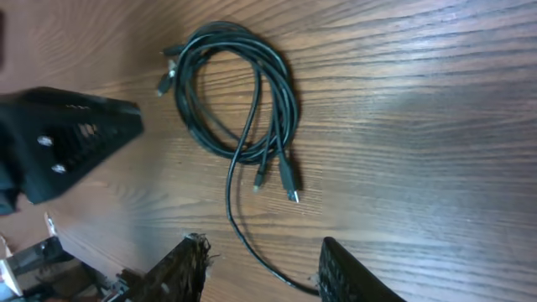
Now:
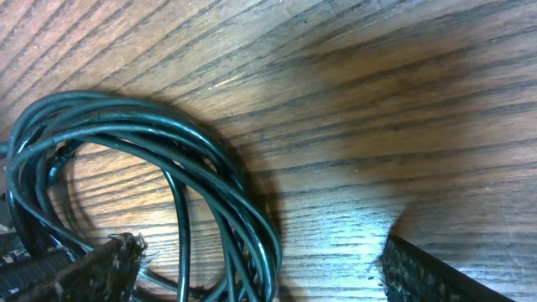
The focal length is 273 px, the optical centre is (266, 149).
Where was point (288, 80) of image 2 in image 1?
[316, 36]
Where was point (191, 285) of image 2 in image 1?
[247, 140]
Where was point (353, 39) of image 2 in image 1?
[345, 22]
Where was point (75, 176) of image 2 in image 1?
[205, 72]
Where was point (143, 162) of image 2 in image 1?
[242, 68]
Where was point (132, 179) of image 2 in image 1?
[233, 77]
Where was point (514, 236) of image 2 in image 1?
[396, 122]
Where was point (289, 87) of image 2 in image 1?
[316, 39]
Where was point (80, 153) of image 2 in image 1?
[210, 60]
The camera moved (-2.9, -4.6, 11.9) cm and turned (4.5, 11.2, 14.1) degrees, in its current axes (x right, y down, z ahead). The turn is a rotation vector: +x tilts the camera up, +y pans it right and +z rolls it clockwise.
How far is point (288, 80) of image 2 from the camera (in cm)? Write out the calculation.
In image 1: (316, 36)
Lens distortion: small
Corrected for the turn = (316, 36) rotated by (-4.5, -11.2, -14.1) degrees = (237, 59)
Disparity in x = 237 - 288 = -51 px
Pixels from centre = 237 - 266 = -29 px
Depth = (focal length * move right - pixels from centre * move ahead) / disparity = (273 * (-2.9) - (-29) * 11.9) / (-51) = (-791.7 - (-345.1)) / (-51) = -446.6 / (-51) = 8.8 cm
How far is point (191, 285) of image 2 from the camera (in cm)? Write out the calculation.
In image 1: (247, 140)
Lens distortion: small
Corrected for the turn = (247, 140) rotated by (-4.5, -11.2, -14.1) degrees = (193, 173)
Disparity in y = 173 - 285 = -112 px
Pixels from centre = 173 - 149 = 24 px
Depth = (focal length * move down - pixels from centre * move ahead) / disparity = (273 * (-4.6) - 24 * 11.9) / (-112) = (-1255.8 - 285.6) / (-112) = -1541.4 / (-112) = 13.8 cm
